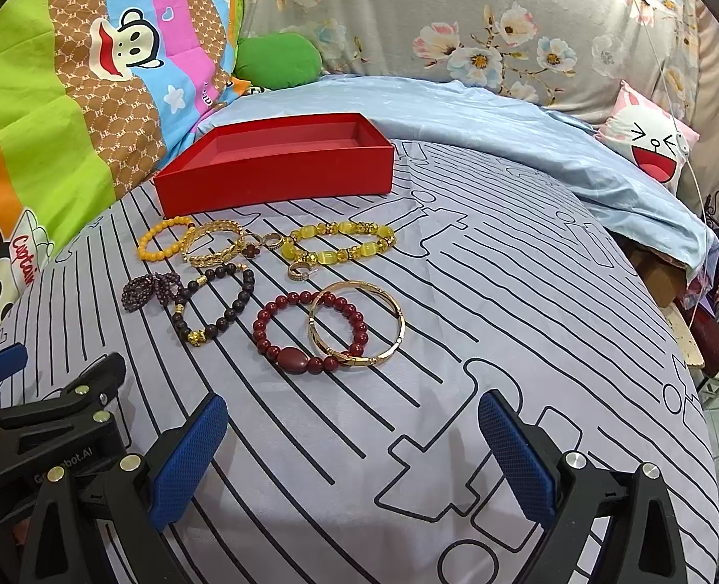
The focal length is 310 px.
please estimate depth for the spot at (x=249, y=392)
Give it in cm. 14.5cm
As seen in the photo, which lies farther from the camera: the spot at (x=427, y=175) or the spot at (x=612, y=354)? the spot at (x=427, y=175)
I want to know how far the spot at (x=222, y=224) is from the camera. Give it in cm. 25.8cm
